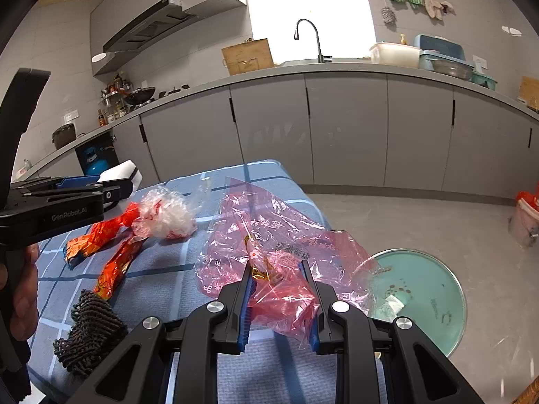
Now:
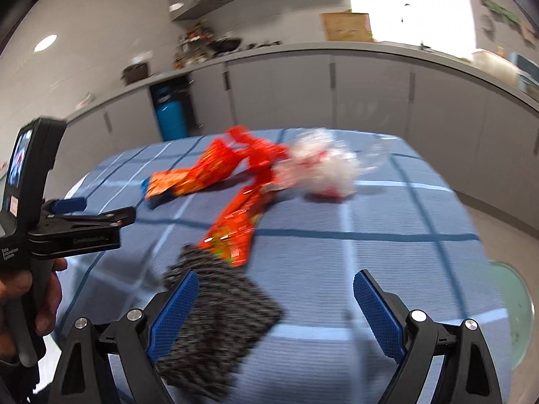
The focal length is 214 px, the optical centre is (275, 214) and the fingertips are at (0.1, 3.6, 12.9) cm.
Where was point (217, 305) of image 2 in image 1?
[91, 323]
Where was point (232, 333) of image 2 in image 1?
[96, 339]
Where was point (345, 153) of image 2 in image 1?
[176, 201]
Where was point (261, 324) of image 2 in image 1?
[111, 333]
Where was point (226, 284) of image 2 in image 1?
[96, 310]
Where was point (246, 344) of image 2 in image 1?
[102, 345]
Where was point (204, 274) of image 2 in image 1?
[87, 306]
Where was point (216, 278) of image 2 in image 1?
[92, 307]
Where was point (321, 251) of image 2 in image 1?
[161, 282]
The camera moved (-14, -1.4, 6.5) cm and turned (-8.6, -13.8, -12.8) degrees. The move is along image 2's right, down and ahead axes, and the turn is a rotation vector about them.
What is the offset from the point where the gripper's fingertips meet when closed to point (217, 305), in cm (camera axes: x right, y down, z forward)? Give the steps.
In image 1: (91, 323)
Lens distortion: too large to triangulate
Depth by eye ~ 14.2 cm
Right of the camera ~ -4.2 cm
Down from the camera ~ 6.6 cm
Offset = (right, down, depth) - fingertips = (-4.2, 6.6, 14.2) - (0.1, 3.6, 12.9) = (-4.3, 3.0, 1.3) cm
Would the fingertips close on that exact spot? no
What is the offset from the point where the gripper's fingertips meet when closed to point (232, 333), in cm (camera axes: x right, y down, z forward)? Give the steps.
In image 1: (96, 339)
Lens distortion: too large to triangulate
Depth by eye ~ 12.7 cm
Right of the camera ~ -2.9 cm
Down from the camera ~ 8.1 cm
Offset = (right, down, depth) - fingertips = (-2.9, 8.1, 12.7) - (0.1, 3.6, 12.9) = (-3.0, 4.5, -0.2) cm
Would the fingertips close on that exact spot? no
